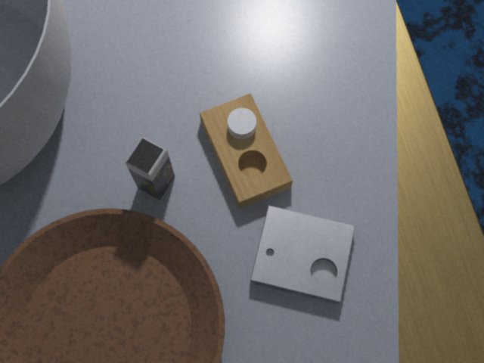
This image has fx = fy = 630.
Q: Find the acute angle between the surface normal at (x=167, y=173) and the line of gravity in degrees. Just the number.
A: 90
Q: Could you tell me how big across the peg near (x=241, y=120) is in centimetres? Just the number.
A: 2.0
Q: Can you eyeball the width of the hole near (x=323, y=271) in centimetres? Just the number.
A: 1.8
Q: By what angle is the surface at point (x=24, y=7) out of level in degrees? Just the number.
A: 65
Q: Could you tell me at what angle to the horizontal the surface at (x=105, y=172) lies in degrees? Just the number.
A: 0
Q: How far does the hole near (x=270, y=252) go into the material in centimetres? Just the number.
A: 0.4
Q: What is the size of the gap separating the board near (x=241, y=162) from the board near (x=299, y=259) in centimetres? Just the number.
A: 0.8
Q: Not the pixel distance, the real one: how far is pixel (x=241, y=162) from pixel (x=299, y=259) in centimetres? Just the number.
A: 8.3
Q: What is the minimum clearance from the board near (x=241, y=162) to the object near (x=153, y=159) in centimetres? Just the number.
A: 3.3
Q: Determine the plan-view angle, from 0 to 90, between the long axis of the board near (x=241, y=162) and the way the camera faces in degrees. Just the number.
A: 23
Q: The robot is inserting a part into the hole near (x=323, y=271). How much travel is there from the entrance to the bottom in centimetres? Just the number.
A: 0.7
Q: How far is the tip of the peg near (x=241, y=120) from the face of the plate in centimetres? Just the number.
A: 0.9
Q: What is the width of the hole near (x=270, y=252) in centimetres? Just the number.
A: 0.6
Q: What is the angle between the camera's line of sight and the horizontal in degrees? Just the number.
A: 71
